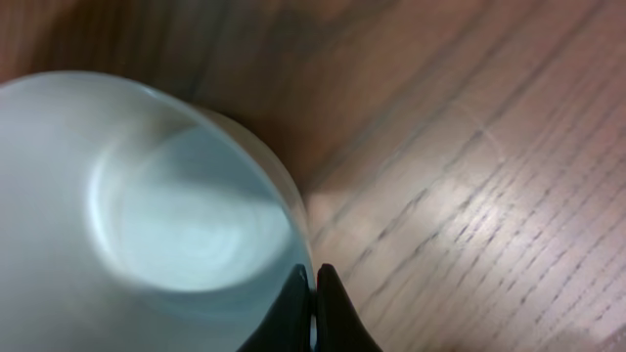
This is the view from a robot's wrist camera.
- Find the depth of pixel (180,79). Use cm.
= 11.5
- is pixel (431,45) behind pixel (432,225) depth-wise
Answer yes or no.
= No
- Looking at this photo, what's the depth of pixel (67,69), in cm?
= 11.8
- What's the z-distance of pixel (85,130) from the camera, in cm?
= 11.9
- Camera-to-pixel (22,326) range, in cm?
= 11.6
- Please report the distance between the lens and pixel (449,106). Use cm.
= 10.9
